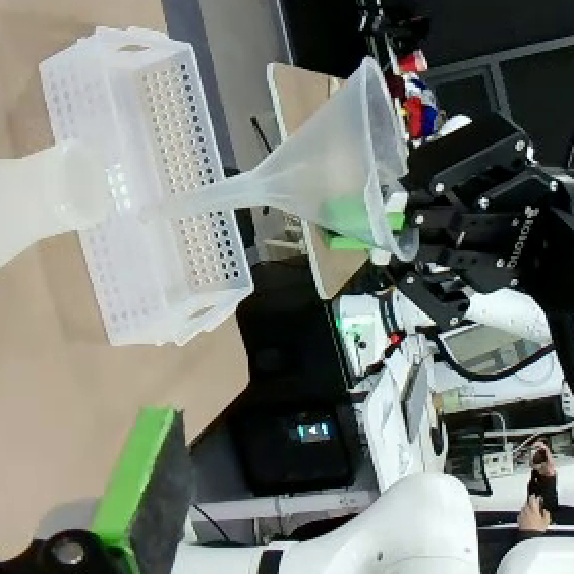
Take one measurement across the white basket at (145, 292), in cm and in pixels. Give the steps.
Physical size ≈ 29.1 cm
Edge pixels: (107, 29), (186, 341)
Size in pixels = √((186 − 107)² + (341 − 29)²) = 322 px
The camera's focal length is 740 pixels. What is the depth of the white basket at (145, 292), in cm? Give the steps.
Distance from the camera = focal length × physical size ÷ size in pixels = 740 × 29.1 ÷ 322 = 66.9 cm
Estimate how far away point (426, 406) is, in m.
2.532
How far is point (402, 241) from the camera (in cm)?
37.5
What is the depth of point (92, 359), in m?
0.603
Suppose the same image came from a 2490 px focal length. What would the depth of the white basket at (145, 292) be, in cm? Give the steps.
Distance from the camera = focal length × physical size ÷ size in pixels = 2490 × 29.1 ÷ 322 = 225.0 cm
